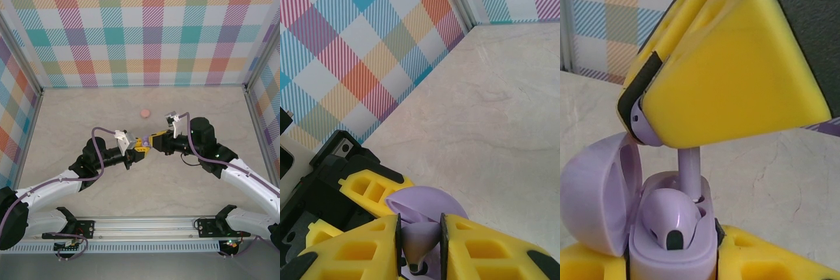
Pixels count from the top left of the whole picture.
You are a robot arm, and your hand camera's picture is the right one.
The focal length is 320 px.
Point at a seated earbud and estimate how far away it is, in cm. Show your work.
Pixel: (671, 221)
Endpoints: (648, 194), (691, 238)
Apparent span = √((691 − 648)² + (238 − 194)²) = 62 px
Physical span ≈ 1.4 cm
Depth = focal length × physical span ÷ apparent span = 320 × 1.4 ÷ 62 = 7.2 cm
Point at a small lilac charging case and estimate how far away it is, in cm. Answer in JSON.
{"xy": [668, 268], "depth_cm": 6.5}
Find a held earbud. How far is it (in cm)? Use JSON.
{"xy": [691, 169], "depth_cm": 8.6}
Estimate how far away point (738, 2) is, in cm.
6.3
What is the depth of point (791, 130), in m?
0.61
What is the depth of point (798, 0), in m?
0.07
